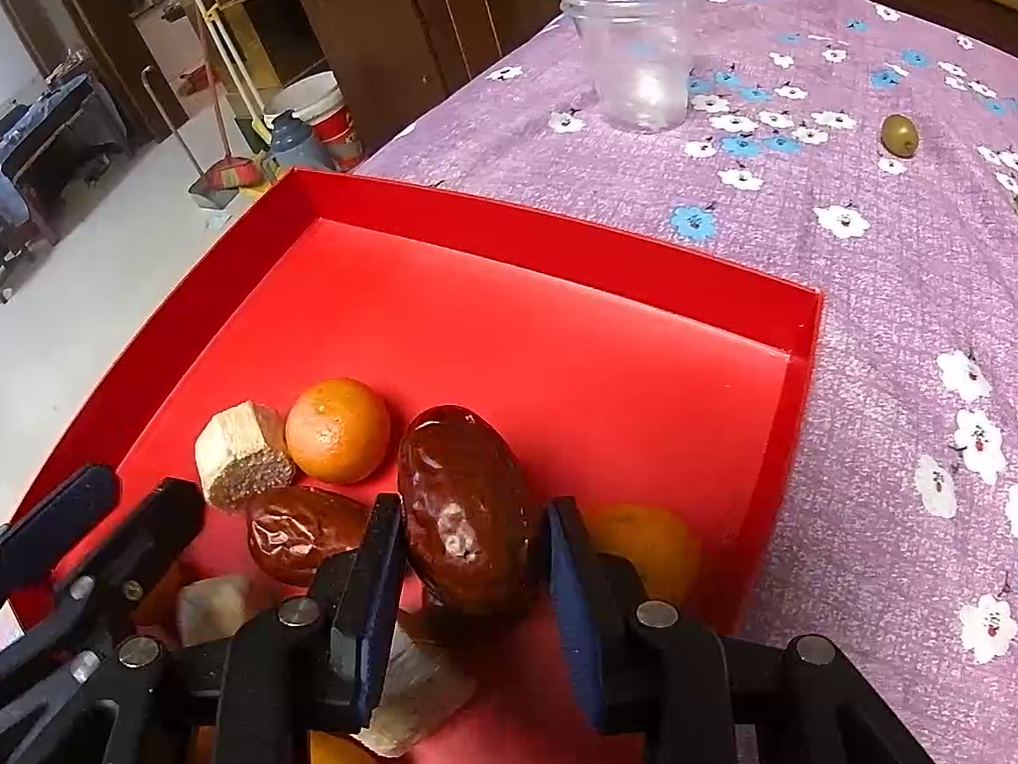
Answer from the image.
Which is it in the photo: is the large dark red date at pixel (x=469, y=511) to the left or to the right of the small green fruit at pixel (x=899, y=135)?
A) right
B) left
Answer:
B
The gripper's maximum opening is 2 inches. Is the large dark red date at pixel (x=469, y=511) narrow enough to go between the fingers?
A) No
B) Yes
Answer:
B
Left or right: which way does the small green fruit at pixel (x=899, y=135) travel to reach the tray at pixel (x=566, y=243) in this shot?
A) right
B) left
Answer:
B
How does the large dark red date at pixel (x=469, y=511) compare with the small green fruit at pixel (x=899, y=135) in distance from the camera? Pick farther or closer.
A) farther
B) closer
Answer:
B
